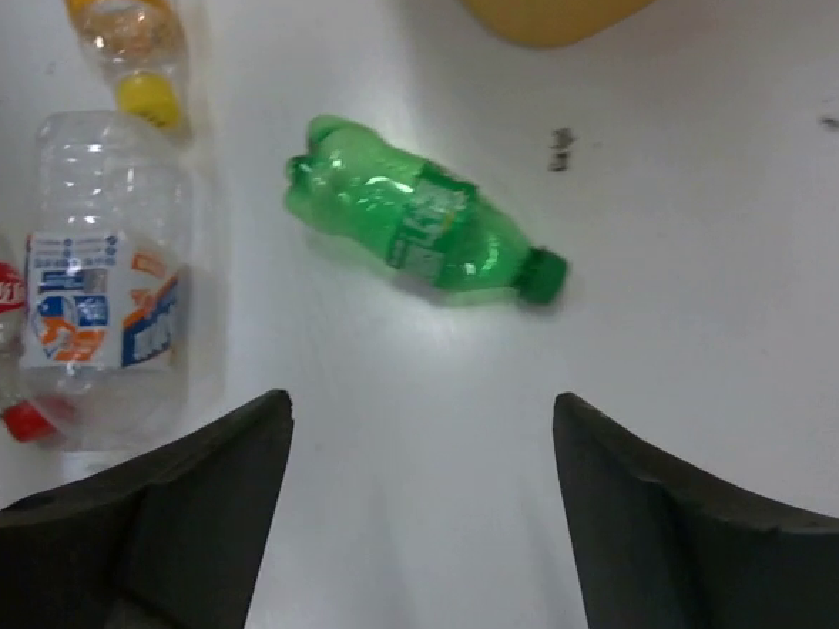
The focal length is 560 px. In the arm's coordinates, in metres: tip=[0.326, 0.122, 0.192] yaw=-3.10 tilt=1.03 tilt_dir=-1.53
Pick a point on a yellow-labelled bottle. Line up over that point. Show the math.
Yellow-labelled bottle: pixel (133, 34)
Where the gripper would land: (434, 415)
Error right in the image ≈ -0.179 m
Error up in the image ≈ 0.222 m
Image right, in the arm's axes = (cos(yaw), sin(yaw)) = (cos(-3.10), sin(-3.10)) = (-0.999, -0.042)
Image up, in the arm's axes = (-sin(yaw), cos(yaw)) = (0.042, -0.999)
Move = error right × image right + error up × image up = -0.179 × (-0.999, -0.042) + 0.222 × (0.042, -0.999) = (0.188, -0.214) m
New position = tip + move = (0.326, 0.122) + (0.188, -0.214) = (0.514, -0.092) m
Length of the move = √(0.188² + (-0.214)²) = 0.285 m
Lined up before moving (within 0.02 m)? 0.285 ≥ 0.02, so no
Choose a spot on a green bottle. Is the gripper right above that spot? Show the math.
Green bottle: pixel (361, 188)
Where the gripper would land: (434, 415)
Error right in the image ≈ -0.036 m
Error up in the image ≈ 0.114 m
Image right, in the arm's axes = (cos(yaw), sin(yaw)) = (cos(-3.10), sin(-3.10)) = (-0.999, -0.042)
Image up, in the arm's axes = (-sin(yaw), cos(yaw)) = (0.042, -0.999)
Move = error right × image right + error up × image up = -0.036 × (-0.999, -0.042) + 0.114 × (0.042, -0.999) = (0.041, -0.112) m
New position = tip + move = (0.326, 0.122) + (0.041, -0.112) = (0.367, 0.010) m
Length of the move = √(0.041² + (-0.112)²) = 0.119 m
Lined up (within 0.02 m)? 0.119 ≥ 0.02, so no
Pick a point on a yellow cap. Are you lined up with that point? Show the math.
Yellow cap: pixel (146, 94)
Where the gripper would land: (434, 415)
Error right in the image ≈ -0.168 m
Error up in the image ≈ 0.183 m
Image right, in the arm's axes = (cos(yaw), sin(yaw)) = (cos(-3.10), sin(-3.10)) = (-0.999, -0.042)
Image up, in the arm's axes = (-sin(yaw), cos(yaw)) = (0.042, -0.999)
Move = error right × image right + error up × image up = -0.168 × (-0.999, -0.042) + 0.183 × (0.042, -0.999) = (0.176, -0.176) m
New position = tip + move = (0.326, 0.122) + (0.176, -0.176) = (0.502, -0.054) m
Length of the move = √(0.176² + (-0.176)²) = 0.249 m
Lined up (within 0.02 m)? 0.249 ≥ 0.02, so no
